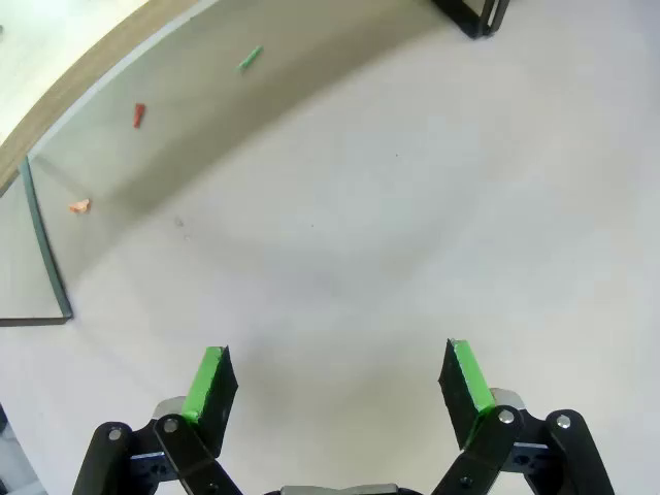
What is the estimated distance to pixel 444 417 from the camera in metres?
0.22

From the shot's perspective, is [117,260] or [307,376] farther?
[117,260]

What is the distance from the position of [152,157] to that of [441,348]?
24.9 centimetres

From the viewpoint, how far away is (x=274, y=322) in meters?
0.24

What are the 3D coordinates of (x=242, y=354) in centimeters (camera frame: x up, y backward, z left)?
(-6.7, -23.8, 5.9)

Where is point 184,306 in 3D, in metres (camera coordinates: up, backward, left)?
(-0.037, -0.246, 0.103)

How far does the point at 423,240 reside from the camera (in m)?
0.23

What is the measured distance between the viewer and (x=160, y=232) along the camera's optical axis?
0.829 ft

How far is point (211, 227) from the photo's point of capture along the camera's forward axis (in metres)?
0.25

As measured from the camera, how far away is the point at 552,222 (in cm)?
22.0

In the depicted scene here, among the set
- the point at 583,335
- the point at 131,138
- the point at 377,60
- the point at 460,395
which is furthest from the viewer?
the point at 131,138

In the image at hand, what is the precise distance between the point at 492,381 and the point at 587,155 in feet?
0.57

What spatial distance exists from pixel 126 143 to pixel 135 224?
70 mm

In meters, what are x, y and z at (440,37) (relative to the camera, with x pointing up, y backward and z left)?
(0.162, -0.240, -0.082)

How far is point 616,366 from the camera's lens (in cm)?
20.6

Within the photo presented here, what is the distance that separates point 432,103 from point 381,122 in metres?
0.04

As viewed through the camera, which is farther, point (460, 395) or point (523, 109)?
point (523, 109)

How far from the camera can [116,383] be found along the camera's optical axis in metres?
0.25

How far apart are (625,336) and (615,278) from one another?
44mm

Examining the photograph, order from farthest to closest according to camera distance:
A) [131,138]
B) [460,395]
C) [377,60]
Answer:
1. [131,138]
2. [377,60]
3. [460,395]

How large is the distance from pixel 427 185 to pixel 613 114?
17.1 cm

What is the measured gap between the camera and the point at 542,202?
0.22 meters
